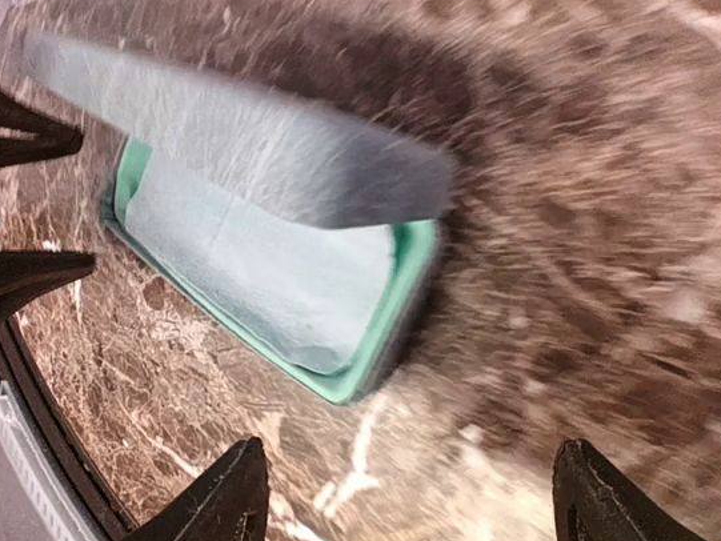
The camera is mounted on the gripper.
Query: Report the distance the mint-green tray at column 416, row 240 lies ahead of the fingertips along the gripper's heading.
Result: about 5.5 centimeters
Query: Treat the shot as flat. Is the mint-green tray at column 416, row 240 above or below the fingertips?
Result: above
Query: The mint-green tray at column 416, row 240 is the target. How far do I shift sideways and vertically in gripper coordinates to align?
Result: right 0.2 centimeters, then up 3.0 centimeters
